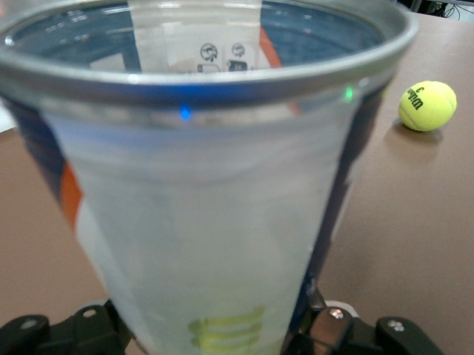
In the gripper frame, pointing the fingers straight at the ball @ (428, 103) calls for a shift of 25.9 cm right and 14.4 cm up.
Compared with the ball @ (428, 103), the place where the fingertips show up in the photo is lower.
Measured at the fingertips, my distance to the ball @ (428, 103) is 37.1 cm.
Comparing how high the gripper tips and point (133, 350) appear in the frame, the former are higher.
